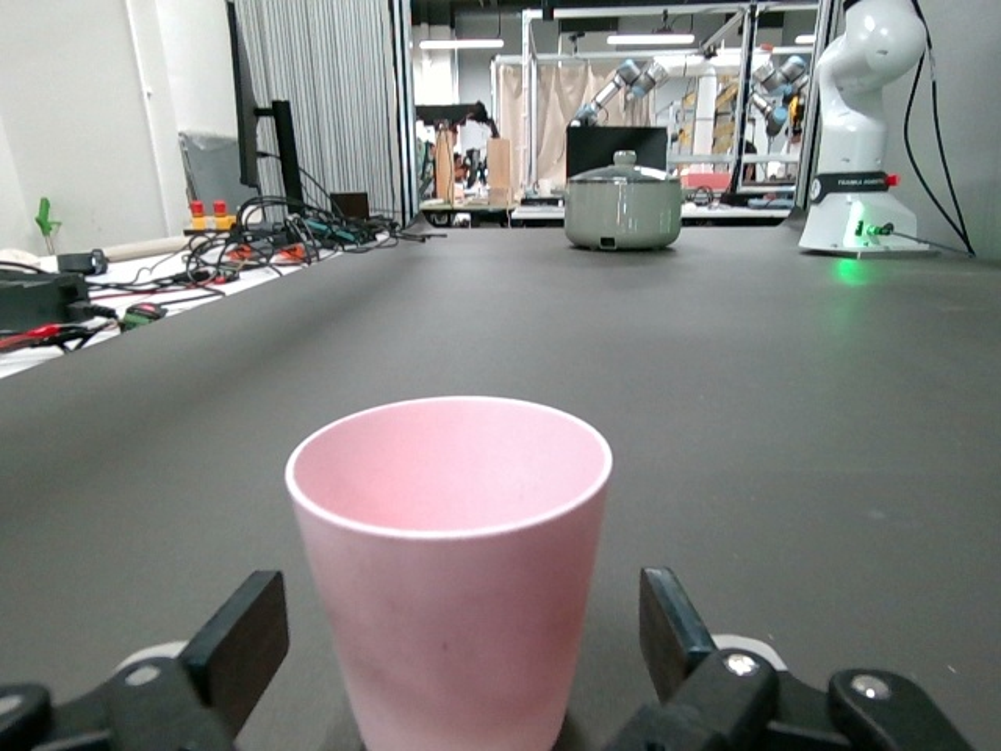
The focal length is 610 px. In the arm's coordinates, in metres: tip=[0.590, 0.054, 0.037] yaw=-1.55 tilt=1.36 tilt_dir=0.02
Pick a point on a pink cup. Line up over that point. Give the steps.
Pink cup: at (449, 512)
Spot straight below the gripper: (473, 706)
Gap right in the image ≈ -0.007 m
Gap up in the image ≈ 0.023 m
Image right, in the arm's axes = (cos(yaw), sin(yaw)) = (cos(-1.55), sin(-1.55)) = (0.021, -1.000)
Image up, in the arm's axes = (-sin(yaw), cos(yaw)) = (1.000, 0.021)
Move = gap right × image right + gap up × image up = -0.007 × (0.021, -1.000) + 0.023 × (1.000, 0.021) = (0.023, 0.007) m
New position = tip + move = (0.590, 0.054) + (0.023, 0.007) = (0.613, 0.061) m
Distance to move = √(0.023² + 0.007²) = 0.024 m
Already lined up (within 0.02 m)? 0.024 ≥ 0.02, so no
